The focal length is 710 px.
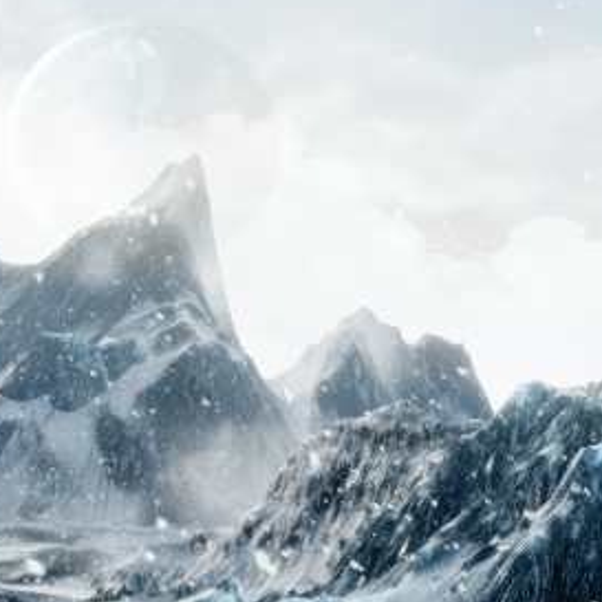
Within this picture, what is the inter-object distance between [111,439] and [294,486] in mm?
22487

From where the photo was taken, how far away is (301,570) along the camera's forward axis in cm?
1900

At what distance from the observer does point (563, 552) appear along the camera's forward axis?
38.6ft

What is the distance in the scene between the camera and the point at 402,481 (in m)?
19.6

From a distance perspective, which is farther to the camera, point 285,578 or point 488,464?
point 285,578

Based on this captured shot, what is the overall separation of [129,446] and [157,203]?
3604cm

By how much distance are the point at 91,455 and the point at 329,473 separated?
23.0 metres

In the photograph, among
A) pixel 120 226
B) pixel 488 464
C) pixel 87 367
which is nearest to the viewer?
pixel 488 464

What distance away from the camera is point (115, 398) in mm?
44667

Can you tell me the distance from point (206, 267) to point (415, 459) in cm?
5345

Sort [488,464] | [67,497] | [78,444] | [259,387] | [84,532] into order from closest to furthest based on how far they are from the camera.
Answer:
[488,464] < [84,532] < [67,497] < [78,444] < [259,387]

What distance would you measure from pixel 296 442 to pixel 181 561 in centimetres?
2910

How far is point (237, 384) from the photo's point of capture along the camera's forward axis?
4743 cm

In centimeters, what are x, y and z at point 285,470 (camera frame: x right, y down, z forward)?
(-43, 473, 2228)

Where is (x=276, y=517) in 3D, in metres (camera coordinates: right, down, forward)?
(-0.64, 5.64, 21.02)

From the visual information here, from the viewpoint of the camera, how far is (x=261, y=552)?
66.3 feet

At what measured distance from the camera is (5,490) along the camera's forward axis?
3757 centimetres

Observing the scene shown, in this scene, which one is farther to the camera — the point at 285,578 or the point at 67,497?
the point at 67,497

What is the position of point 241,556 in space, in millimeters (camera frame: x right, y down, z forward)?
(-1523, 6383, 20292)

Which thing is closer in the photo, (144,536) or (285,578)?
(285,578)

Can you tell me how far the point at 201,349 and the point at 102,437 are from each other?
27.7 feet

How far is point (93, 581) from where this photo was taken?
20634mm

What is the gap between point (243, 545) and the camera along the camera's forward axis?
2064 centimetres
